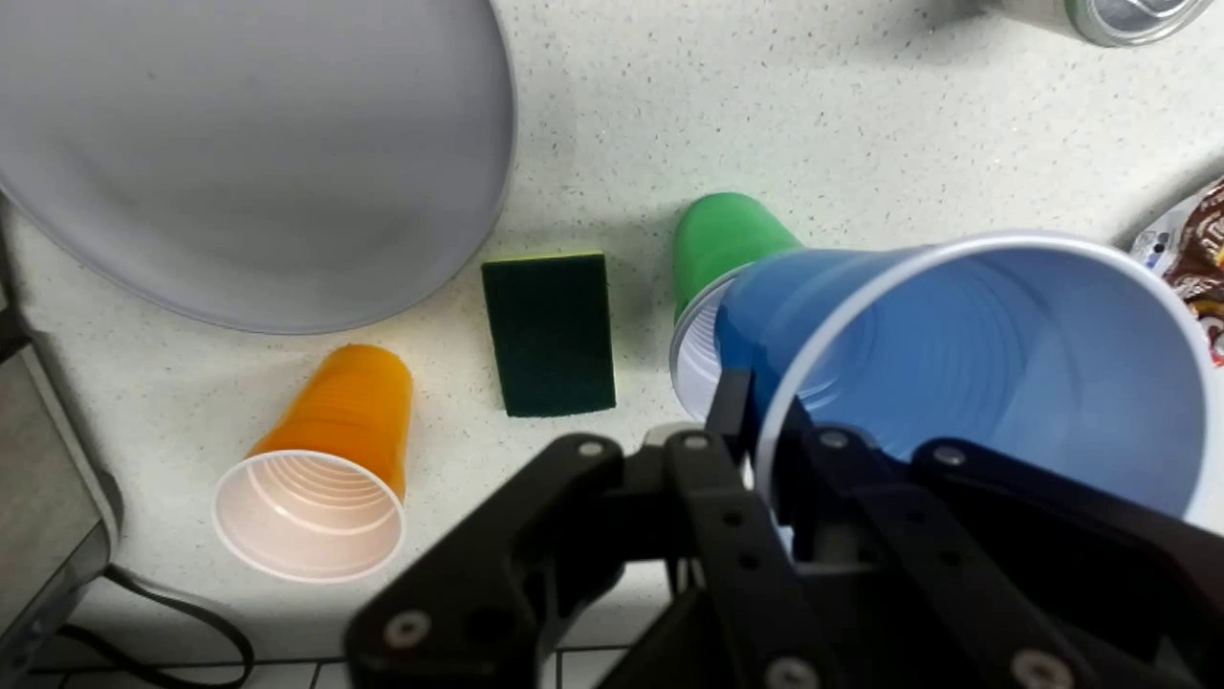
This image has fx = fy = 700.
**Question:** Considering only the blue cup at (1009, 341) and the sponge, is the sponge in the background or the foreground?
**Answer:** the background

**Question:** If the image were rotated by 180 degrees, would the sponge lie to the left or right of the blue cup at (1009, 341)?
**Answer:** right

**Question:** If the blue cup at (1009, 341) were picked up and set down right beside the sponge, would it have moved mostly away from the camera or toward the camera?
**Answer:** away from the camera

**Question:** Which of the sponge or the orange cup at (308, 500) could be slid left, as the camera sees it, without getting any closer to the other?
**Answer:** the orange cup

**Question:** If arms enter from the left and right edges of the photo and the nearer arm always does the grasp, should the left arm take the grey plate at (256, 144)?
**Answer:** yes

